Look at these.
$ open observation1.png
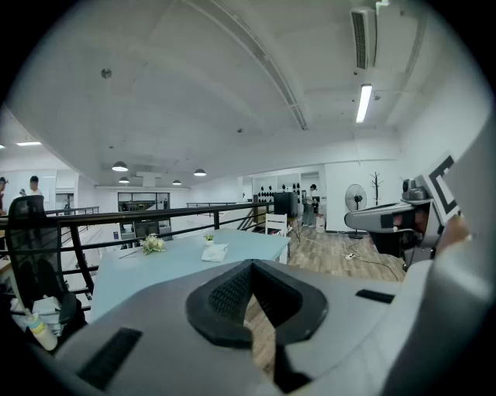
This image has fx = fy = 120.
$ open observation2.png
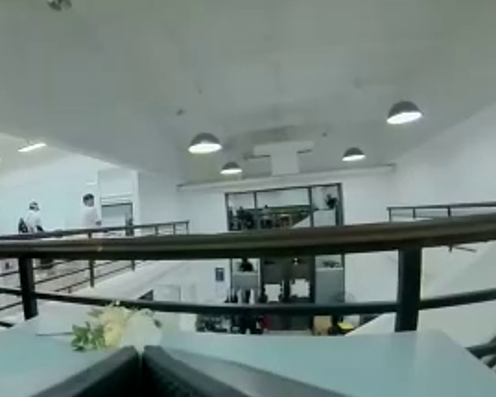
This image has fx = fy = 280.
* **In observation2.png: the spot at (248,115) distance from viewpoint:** 5.54 m
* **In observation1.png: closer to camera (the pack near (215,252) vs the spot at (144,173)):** the pack near (215,252)
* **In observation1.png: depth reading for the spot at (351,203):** 2.76 m
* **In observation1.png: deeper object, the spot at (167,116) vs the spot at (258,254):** the spot at (167,116)
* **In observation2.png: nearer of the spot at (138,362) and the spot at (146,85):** the spot at (138,362)
